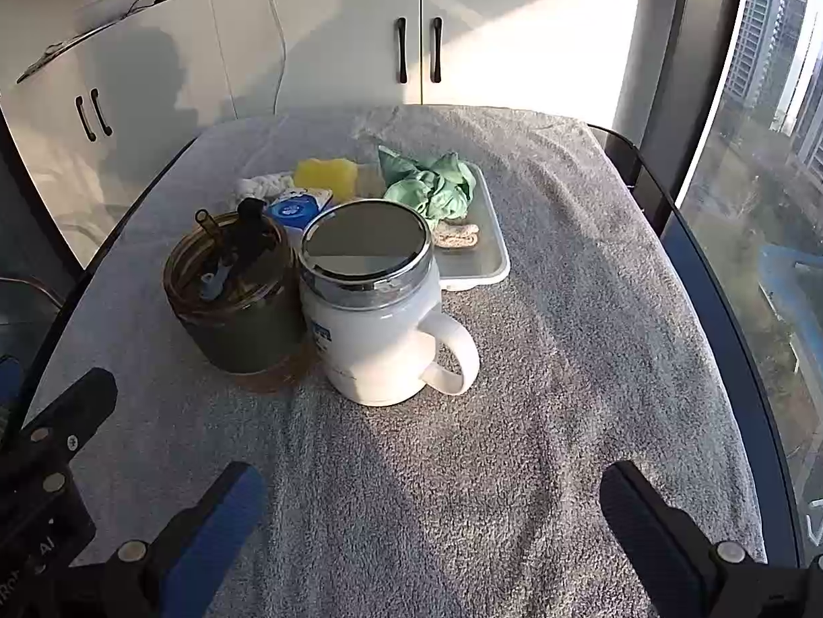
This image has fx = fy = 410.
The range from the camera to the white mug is 8.7 in.
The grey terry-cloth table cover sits 8.6 in from the camera.
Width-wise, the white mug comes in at 3.1 in.
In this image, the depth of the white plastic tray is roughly 13.9 in.
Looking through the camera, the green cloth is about 12.9 in away.
